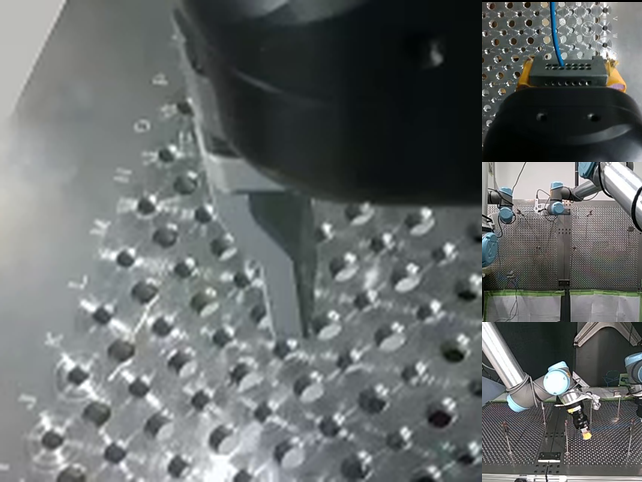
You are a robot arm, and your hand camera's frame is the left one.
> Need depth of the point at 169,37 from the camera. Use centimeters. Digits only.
34.2
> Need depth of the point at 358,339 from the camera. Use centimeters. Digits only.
27.1
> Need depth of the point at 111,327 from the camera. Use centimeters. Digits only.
29.3
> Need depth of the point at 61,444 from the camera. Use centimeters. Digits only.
28.0
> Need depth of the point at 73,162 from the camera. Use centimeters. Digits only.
32.5
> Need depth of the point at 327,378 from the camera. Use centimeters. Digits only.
26.8
